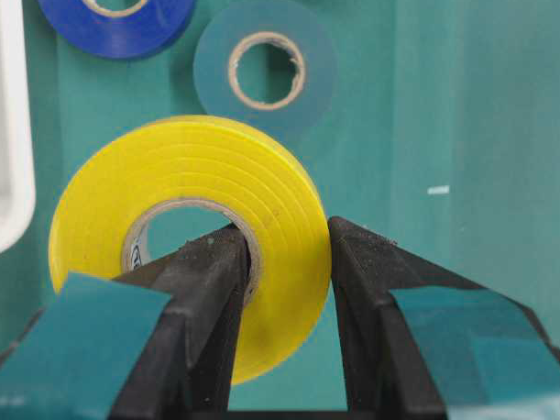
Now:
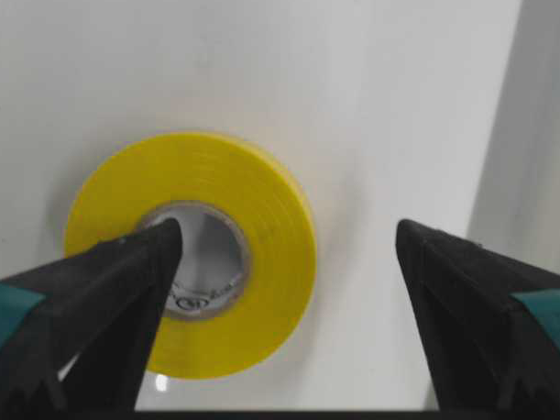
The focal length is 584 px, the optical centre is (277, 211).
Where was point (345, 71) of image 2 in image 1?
out of view
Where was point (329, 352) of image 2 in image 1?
out of view
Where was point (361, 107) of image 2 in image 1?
out of view
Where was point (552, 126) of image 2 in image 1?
out of view
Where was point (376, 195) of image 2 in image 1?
out of view
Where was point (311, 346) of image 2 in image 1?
out of view
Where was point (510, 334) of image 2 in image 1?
on the gripper
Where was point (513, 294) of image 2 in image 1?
on the gripper
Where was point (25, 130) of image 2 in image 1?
out of view
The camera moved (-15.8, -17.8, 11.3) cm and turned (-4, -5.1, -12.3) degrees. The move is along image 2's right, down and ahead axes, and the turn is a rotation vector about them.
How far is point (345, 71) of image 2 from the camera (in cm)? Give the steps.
In image 1: out of view, so can't triangulate
Depth ≈ 16.9 cm
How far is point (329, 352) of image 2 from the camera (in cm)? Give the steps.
In image 1: out of view, so can't triangulate
Depth ≈ 18.7 cm
